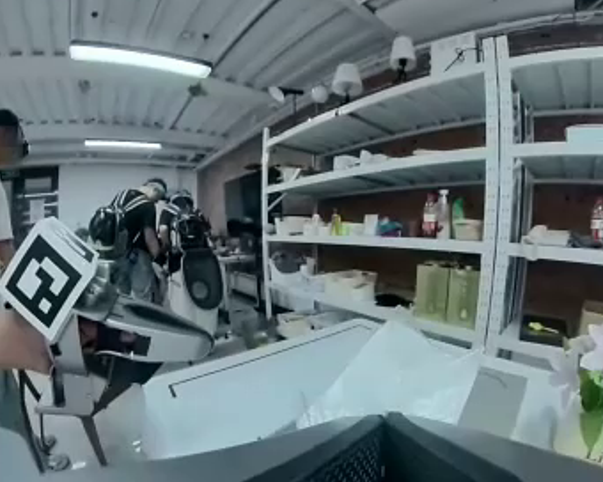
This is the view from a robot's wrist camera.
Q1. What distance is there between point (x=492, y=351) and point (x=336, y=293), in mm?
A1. Close to 1093 millimeters.

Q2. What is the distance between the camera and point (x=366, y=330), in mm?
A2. Maybe 700 millimeters.

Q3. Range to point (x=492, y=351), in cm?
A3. Looks like 92.1 centimeters.

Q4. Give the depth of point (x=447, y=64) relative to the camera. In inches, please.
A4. 45.9 inches, roughly.

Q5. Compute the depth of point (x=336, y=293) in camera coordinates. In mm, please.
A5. Close to 1824 millimeters.

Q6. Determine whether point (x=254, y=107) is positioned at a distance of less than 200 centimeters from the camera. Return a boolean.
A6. False

